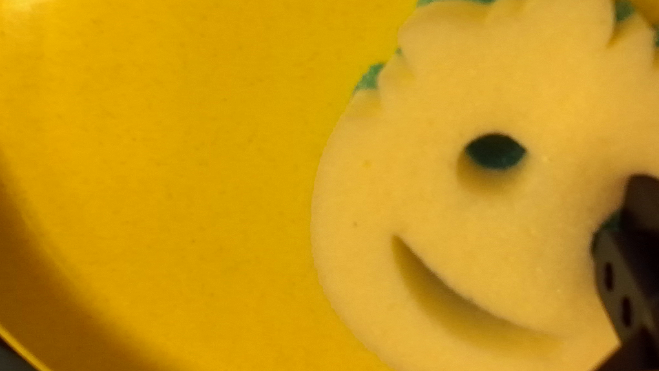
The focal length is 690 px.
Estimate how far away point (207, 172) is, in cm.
19.4
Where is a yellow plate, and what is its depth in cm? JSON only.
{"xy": [112, 41], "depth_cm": 17.5}
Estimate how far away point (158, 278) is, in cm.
21.5
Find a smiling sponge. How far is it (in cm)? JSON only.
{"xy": [535, 99], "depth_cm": 13.9}
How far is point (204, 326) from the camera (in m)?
0.23
